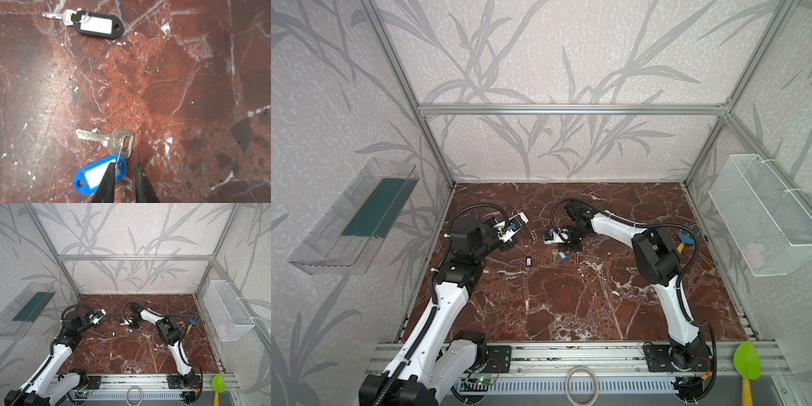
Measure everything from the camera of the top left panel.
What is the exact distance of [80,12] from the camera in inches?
4.29

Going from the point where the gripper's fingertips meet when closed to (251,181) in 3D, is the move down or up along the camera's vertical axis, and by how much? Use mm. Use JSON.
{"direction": "down", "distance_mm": 23}

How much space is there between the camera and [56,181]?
0.10 meters

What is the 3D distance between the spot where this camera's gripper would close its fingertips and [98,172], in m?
0.02

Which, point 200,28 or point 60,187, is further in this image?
point 200,28

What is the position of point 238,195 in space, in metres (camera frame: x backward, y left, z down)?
(-0.121, -0.099, 0.085)

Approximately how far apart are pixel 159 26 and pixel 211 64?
2.62 inches

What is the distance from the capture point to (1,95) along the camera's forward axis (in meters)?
0.09

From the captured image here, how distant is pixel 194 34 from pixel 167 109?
0.267ft

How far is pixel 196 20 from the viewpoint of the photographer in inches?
5.22

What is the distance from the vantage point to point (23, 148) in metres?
0.09

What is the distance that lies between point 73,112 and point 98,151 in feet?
0.14

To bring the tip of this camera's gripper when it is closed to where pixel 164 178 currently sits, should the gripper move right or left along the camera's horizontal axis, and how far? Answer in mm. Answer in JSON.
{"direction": "right", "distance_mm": 38}

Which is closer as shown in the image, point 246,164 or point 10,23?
point 10,23

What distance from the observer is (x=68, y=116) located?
0.10m

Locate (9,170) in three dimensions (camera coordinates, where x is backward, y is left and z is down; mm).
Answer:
(-90, 113, 58)

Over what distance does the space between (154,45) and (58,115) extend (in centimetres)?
11.6

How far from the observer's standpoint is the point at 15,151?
0.301 feet

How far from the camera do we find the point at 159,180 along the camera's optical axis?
0.11 m

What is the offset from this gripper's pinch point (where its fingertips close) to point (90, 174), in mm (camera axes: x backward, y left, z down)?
(-5, 29, 10)

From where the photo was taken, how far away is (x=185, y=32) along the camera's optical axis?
0.13 metres

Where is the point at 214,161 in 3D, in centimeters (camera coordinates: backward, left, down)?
(-12.1, -7.7, 5.5)

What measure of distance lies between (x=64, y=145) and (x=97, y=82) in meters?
0.06

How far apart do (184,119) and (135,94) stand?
0.174ft
